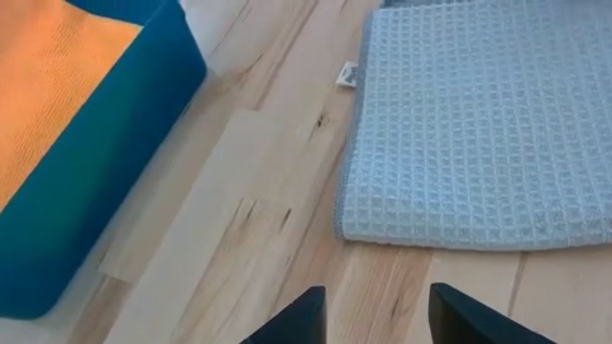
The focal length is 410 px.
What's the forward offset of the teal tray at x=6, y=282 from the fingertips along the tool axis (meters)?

around 0.118 m

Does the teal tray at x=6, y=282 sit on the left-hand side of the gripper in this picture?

yes

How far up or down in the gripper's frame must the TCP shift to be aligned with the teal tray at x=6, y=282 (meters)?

down by 0.055 m

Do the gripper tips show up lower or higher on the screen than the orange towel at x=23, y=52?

lower

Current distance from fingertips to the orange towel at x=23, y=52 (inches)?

around 14.0 in

